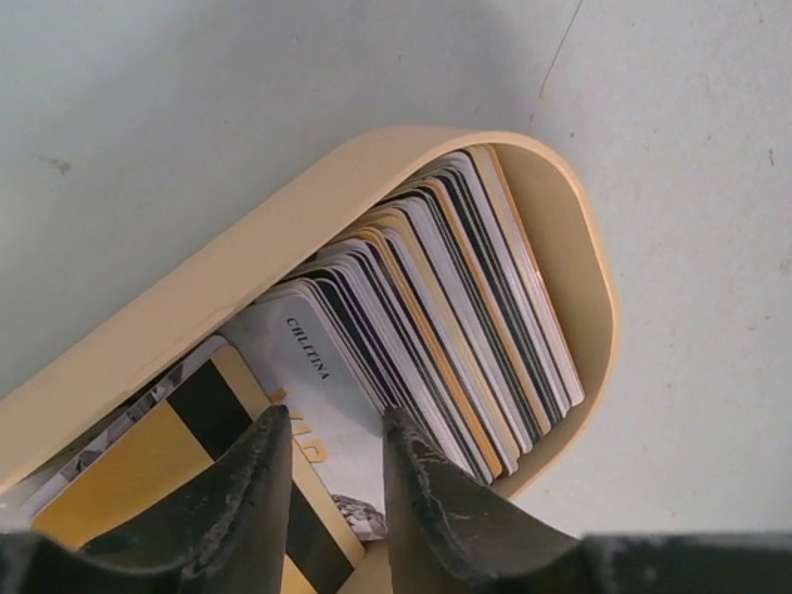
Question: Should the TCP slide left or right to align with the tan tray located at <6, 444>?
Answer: left

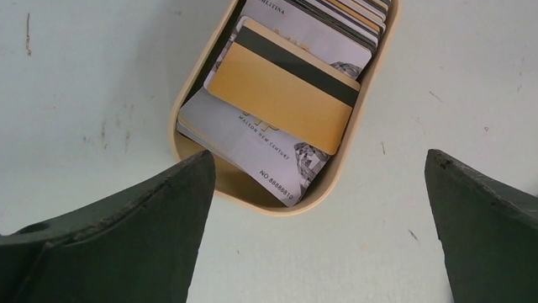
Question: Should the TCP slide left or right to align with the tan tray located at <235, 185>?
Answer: left

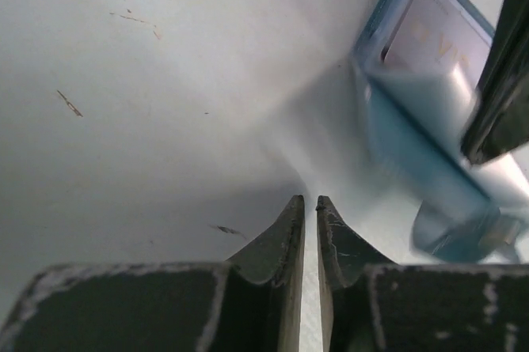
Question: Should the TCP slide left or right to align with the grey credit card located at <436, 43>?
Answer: right

